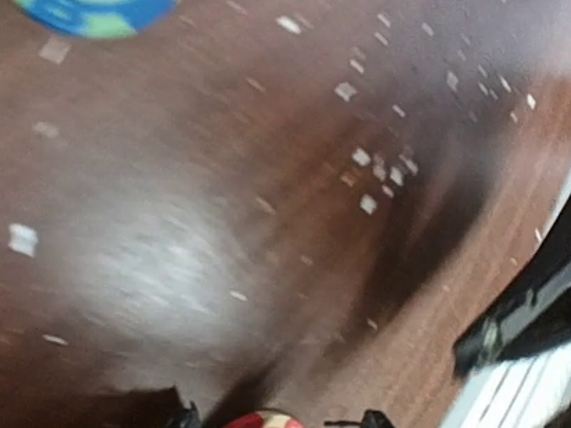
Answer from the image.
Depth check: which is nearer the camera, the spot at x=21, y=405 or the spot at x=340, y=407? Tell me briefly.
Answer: Should be the spot at x=21, y=405.
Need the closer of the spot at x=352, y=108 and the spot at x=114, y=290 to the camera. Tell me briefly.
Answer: Should be the spot at x=114, y=290.
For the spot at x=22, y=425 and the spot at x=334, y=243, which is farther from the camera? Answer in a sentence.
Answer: It would be the spot at x=334, y=243.
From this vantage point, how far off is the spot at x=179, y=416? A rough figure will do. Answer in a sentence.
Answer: Its depth is about 9 centimeters.
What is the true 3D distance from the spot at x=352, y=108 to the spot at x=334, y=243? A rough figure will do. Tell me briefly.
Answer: roughly 4 centimeters
